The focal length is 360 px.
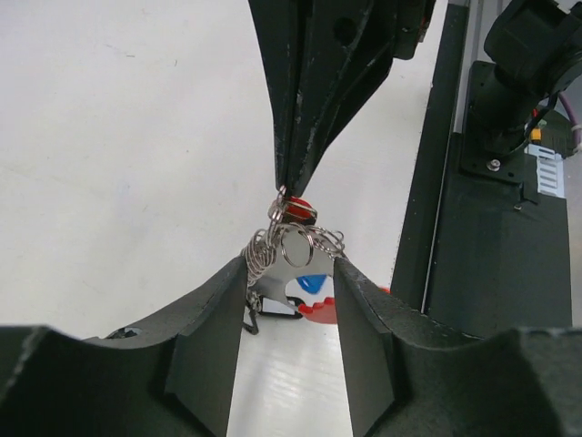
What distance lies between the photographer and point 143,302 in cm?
33.3

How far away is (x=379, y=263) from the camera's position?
0.356 metres

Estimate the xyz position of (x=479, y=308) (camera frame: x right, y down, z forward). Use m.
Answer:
(0.175, 0.079, 0.333)

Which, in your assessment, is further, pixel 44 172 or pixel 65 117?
pixel 65 117

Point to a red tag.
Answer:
[320,309]

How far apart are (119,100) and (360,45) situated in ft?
1.341

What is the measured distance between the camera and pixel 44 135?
1.401 feet

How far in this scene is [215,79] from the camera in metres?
0.477

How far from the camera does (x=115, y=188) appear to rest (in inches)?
15.48

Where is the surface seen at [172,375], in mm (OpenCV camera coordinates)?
(-21, 26, 61)

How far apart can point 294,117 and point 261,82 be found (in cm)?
36.1

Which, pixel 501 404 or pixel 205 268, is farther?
pixel 205 268

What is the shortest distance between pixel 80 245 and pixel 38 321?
0.259 feet

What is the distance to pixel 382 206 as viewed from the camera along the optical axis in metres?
0.388

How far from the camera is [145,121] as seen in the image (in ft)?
1.445

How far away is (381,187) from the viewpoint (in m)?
0.400

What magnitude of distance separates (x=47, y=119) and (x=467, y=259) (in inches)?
20.30

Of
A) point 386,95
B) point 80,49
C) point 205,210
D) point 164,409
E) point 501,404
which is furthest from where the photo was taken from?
point 80,49
